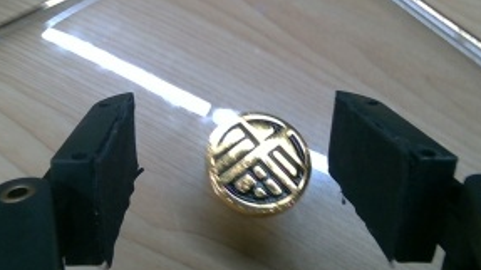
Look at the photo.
Prompt: Check whether the width of the gold knob is under 2.7 centimetres.
A. Yes
B. No
Response: B. No

Prompt: What depth does the camera see the gold knob at?
A. 25.7 centimetres
B. 13.5 centimetres
Response: B. 13.5 centimetres

